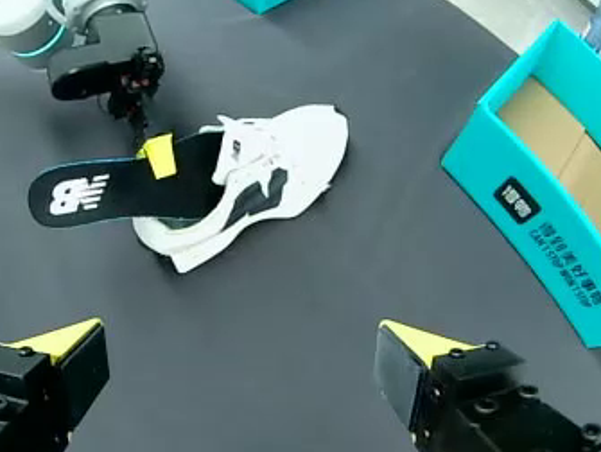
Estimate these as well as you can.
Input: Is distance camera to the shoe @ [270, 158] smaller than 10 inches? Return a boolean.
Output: false
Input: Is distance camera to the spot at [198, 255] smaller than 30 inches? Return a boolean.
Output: true
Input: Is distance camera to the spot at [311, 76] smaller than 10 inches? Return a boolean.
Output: false
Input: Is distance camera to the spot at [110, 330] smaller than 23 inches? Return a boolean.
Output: true
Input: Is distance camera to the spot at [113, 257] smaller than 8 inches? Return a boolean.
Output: false
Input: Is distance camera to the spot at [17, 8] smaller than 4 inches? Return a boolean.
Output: false
